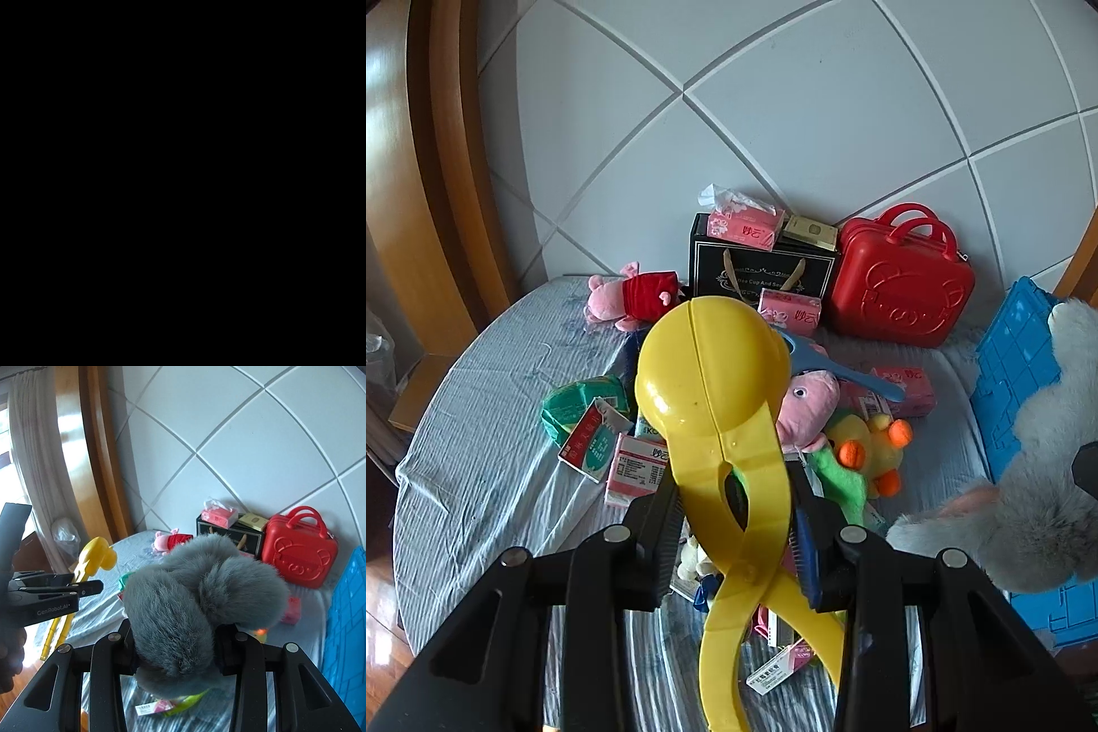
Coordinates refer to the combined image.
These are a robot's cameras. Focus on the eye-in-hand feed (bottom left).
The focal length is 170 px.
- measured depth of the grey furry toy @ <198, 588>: 3.6 inches.
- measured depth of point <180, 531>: 37.5 inches.
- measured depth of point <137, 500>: 38.4 inches.
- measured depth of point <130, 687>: 13.7 inches.
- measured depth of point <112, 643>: 2.7 inches.
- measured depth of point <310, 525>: 19.9 inches.
